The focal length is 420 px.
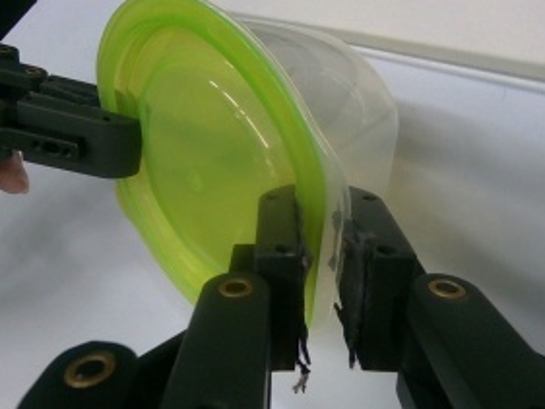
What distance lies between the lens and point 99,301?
21.9cm

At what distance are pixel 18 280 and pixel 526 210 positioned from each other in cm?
27.1

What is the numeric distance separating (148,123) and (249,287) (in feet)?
0.32

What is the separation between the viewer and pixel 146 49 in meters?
0.14

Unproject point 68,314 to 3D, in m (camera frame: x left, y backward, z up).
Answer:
(0.108, -0.224, -0.059)

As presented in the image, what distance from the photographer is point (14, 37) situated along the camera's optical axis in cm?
43.7

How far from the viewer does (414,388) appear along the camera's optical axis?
7.0 centimetres

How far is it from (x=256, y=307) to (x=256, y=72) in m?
0.06

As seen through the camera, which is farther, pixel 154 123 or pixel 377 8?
pixel 377 8

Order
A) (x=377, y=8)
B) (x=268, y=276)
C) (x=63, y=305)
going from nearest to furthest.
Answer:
(x=268, y=276) → (x=377, y=8) → (x=63, y=305)

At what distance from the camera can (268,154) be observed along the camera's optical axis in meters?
0.11

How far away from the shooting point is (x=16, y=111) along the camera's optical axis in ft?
0.47

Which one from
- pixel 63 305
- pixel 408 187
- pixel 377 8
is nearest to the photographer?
pixel 408 187

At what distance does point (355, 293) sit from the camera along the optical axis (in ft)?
0.26

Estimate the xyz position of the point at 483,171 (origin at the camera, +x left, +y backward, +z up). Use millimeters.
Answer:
(-82, -162, 13)

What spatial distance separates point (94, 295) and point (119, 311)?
2.2 centimetres

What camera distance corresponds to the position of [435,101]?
7.26 inches

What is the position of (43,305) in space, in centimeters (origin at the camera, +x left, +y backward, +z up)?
(12.8, -23.6, -5.7)

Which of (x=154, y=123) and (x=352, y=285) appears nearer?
(x=352, y=285)

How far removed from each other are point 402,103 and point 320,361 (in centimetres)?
11.8

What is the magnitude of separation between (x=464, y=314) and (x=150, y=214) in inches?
5.14

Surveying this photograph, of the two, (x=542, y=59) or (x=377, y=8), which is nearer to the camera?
(x=542, y=59)

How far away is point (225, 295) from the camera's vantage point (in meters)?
0.07
